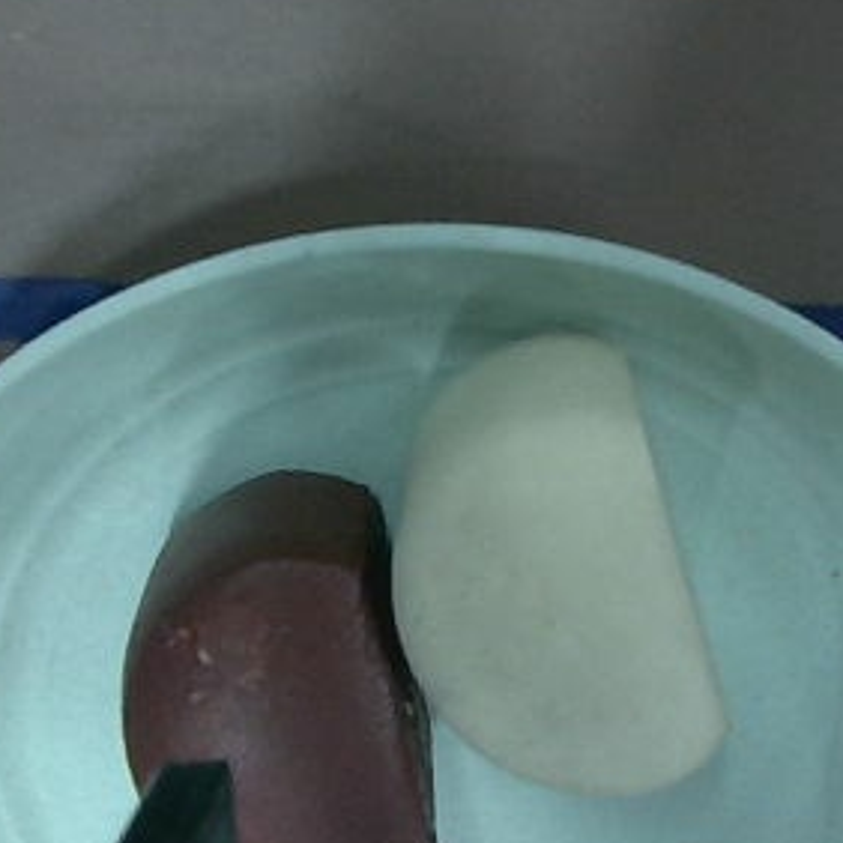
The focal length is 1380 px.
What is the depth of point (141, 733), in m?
0.19
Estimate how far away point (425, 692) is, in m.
0.19
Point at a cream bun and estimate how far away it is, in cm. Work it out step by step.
Location: (557, 569)
Opposite edges: (476, 362), (600, 796)
Span in the image = √((600 - 476)² + (796 - 362)²) = 451 px
Physical span ≈ 6.4 cm
Depth = focal length · physical span / span in the image = 1380 · 6.4 / 451 = 19.6 cm
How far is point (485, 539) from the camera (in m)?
0.18
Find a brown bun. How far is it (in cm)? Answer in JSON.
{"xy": [285, 698], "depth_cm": 18.9}
